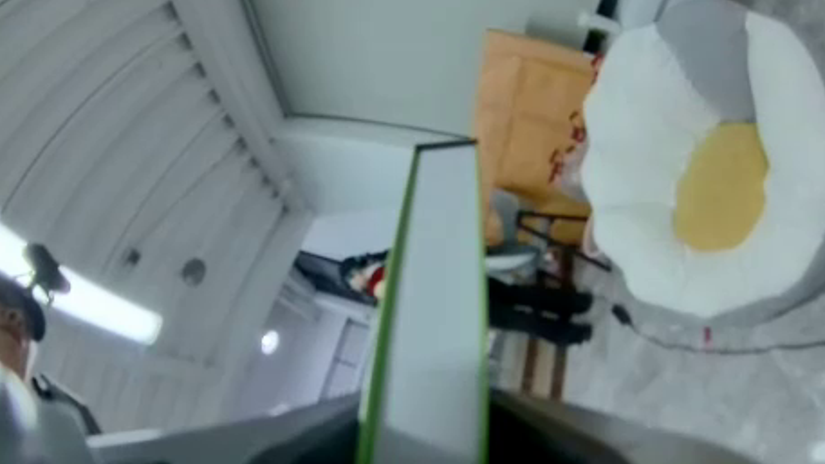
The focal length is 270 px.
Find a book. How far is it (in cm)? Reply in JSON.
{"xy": [426, 349], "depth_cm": 8.9}
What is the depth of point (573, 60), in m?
1.00
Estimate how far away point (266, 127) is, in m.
1.89
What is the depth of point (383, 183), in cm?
221.1
